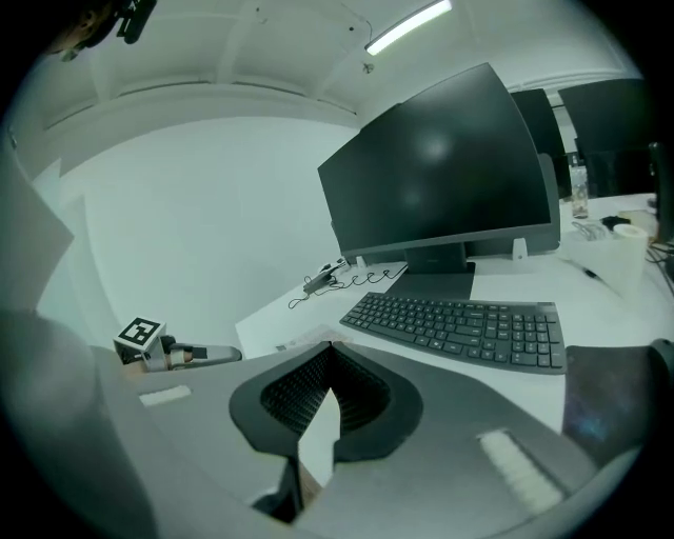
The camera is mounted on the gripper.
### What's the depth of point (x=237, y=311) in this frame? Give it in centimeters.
Approximately 106 cm.

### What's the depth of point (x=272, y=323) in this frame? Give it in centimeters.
Approximately 51 cm.

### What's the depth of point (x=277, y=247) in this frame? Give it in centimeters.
Approximately 129 cm.

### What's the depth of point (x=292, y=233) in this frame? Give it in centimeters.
Approximately 138 cm.

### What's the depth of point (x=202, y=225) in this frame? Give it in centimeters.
Approximately 96 cm.

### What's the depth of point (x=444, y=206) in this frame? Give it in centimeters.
Approximately 25 cm.

